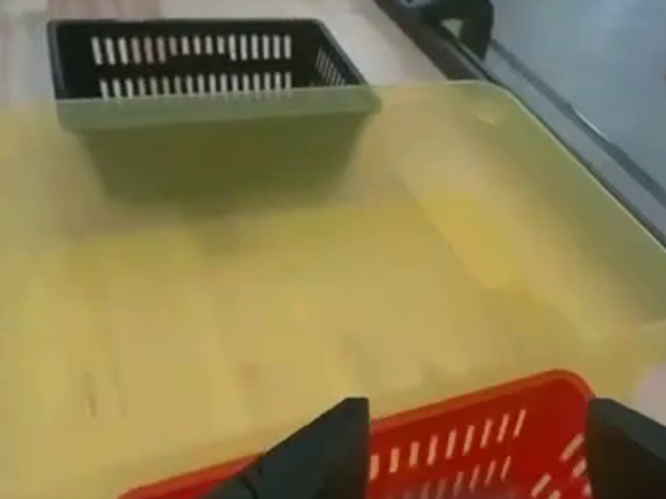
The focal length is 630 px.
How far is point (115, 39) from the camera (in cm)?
35.5
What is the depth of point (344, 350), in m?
0.285
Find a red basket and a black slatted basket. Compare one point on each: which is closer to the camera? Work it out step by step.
Red basket: pixel (492, 443), depth ≈ 20.6 cm
Black slatted basket: pixel (282, 134), depth ≈ 31.3 cm
Compare the depths: 20.6 < 31.3
Closer: red basket
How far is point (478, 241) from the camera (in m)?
0.352
